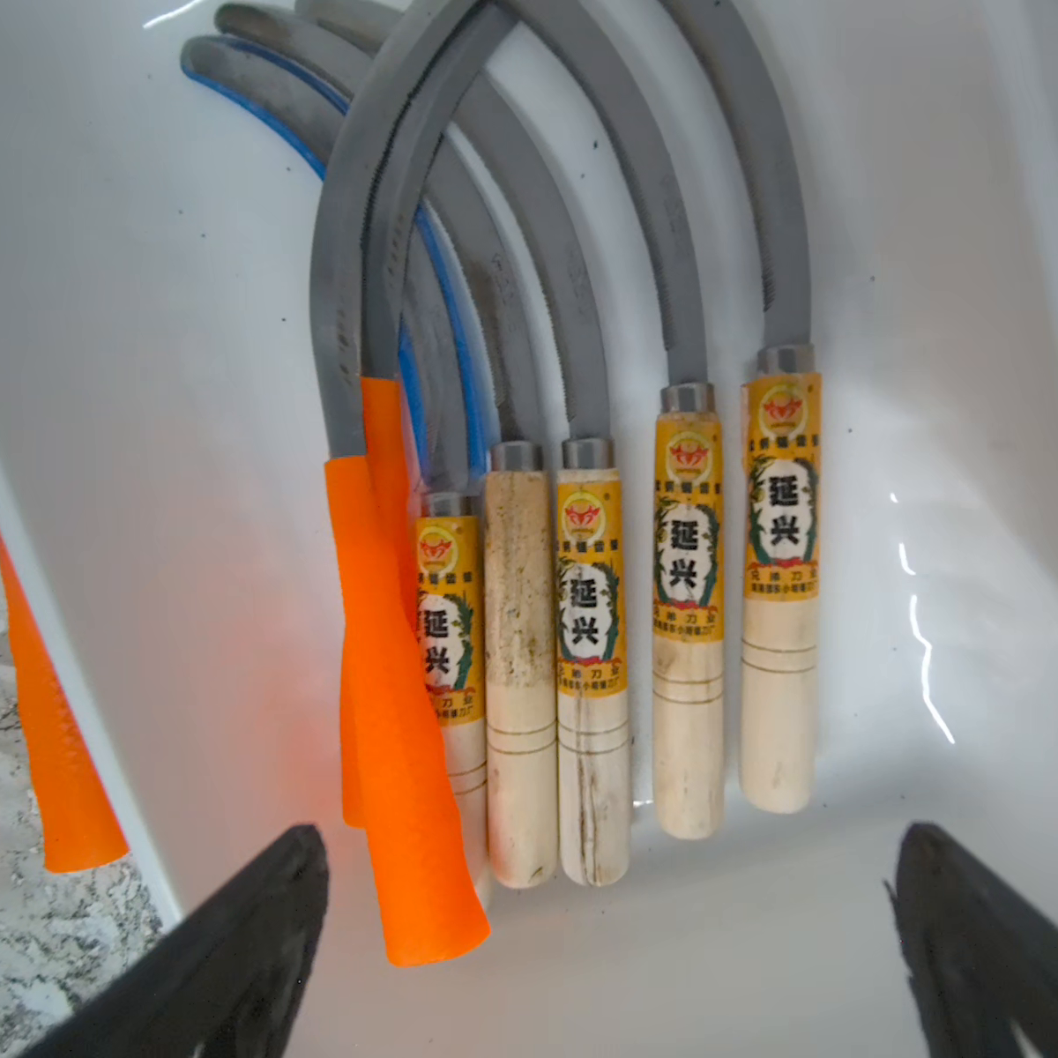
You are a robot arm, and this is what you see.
**Give your best guess for how wide the pale wooden handle @ (517, 490) is. In cm, please. Format: JSON**
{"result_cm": 2.1}

**Along whichever side is longest, how long is the pale wooden handle @ (517, 490)? In cm, please. Format: JSON**
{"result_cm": 12.7}

**Say the depth of the pale wooden handle @ (517, 490). In cm, please. Format: JSON**
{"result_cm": 18.5}

